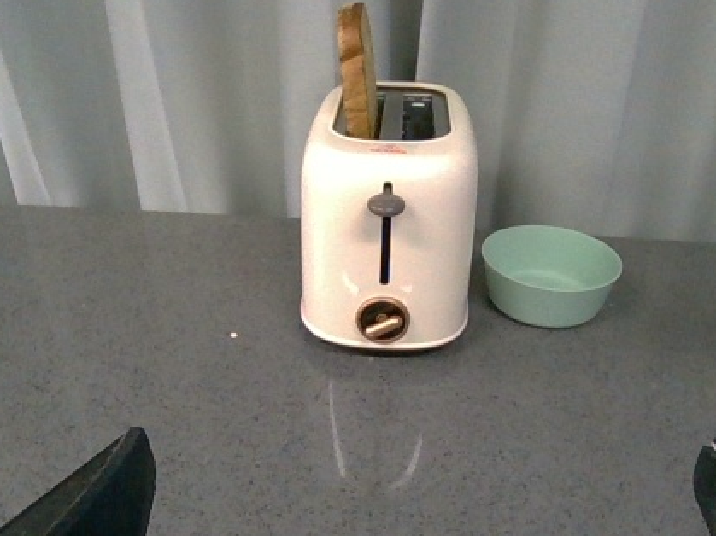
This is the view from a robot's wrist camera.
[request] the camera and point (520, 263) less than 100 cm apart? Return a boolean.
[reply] true
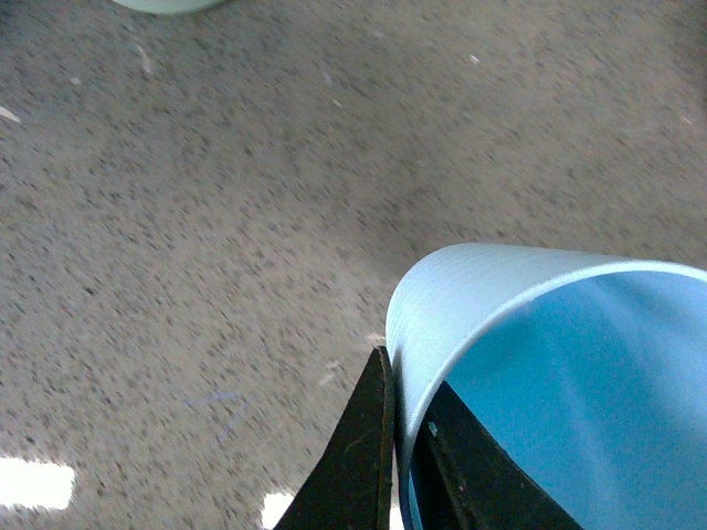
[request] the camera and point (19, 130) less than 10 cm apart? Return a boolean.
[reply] false
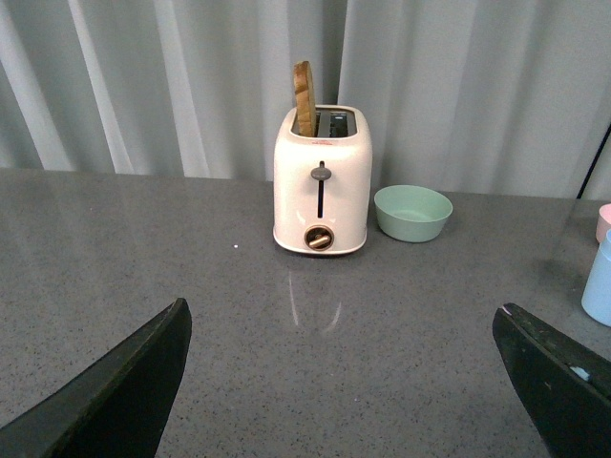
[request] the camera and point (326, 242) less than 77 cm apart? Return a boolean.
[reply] true
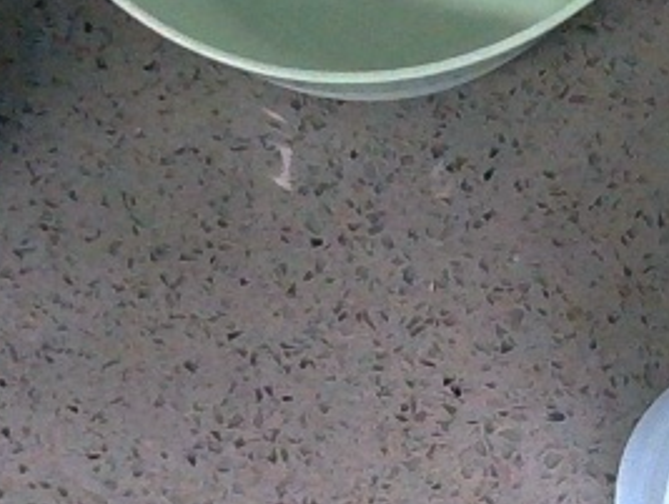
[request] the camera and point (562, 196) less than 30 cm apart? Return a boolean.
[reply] true
